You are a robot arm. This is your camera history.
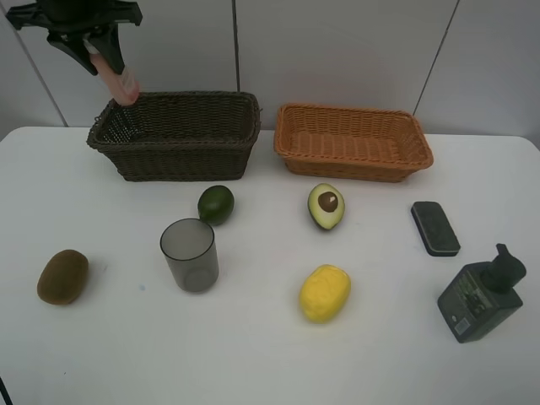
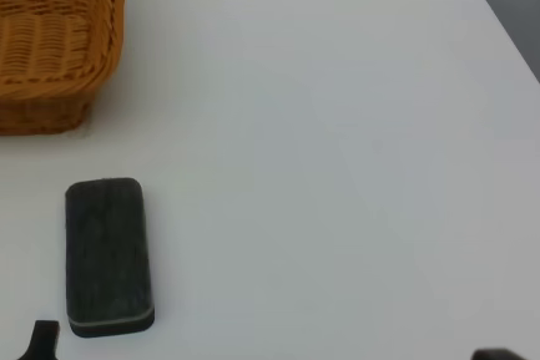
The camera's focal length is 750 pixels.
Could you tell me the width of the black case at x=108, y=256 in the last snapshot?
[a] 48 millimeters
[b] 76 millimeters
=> [a]
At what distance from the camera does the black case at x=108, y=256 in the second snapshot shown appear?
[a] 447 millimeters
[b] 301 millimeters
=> [a]
